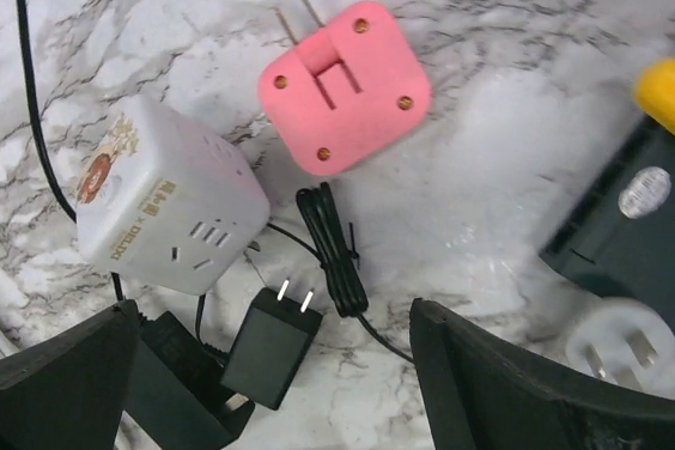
Toward the black plug at <280, 328>, the pink plug at <346, 92> must move in the image in this vertical direction: down.
Decreasing the gripper's distance from the pink plug at <346, 92> requires a lateral move to the right.
